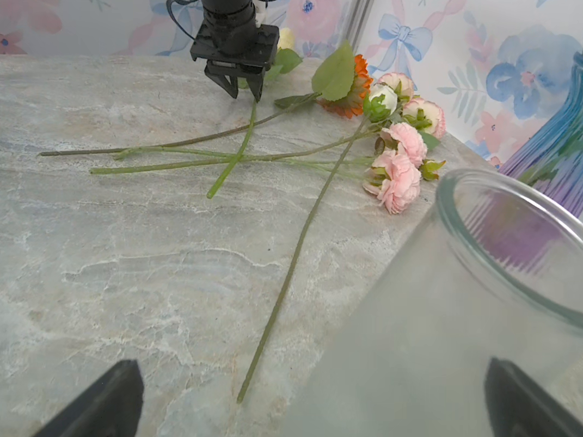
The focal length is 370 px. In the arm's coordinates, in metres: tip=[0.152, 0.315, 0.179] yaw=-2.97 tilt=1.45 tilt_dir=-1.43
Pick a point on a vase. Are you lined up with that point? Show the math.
Vase: at (561, 161)
Where the gripper would land if it went straight down: below the picture
Error right in the picture: about 0.284 m
Error up in the picture: about 0.272 m
Picture right, in the arm's axes = (cos(yaw), sin(yaw)) = (cos(-2.97), sin(-2.97)) = (-0.985, -0.171)
Picture up, in the arm's axes = (-sin(yaw), cos(yaw)) = (0.171, -0.985)
Move = error right * picture right + error up * picture up = 0.284 * (-0.985, -0.171) + 0.272 * (0.171, -0.985) = (-0.233, -0.316) m
Goal = tip + move = (0.152, 0.315) + (-0.233, -0.316) = (-0.081, -0.001) m
Length of the move = sqrt((-0.233)^2 + (-0.316)^2) = 0.393 m
Lined up (within 0.02 m)? 0.393 >= 0.02, so no
